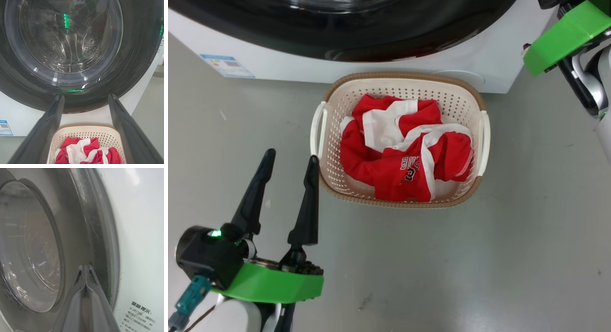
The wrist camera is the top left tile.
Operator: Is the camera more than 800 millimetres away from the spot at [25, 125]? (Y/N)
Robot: N
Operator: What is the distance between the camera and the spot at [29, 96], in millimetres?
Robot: 334
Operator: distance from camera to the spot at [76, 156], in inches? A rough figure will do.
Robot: 17
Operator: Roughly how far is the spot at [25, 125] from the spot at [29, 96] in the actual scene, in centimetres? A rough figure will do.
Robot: 19
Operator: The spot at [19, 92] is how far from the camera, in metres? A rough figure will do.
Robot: 0.32
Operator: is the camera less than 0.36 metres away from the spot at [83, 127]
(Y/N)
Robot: N
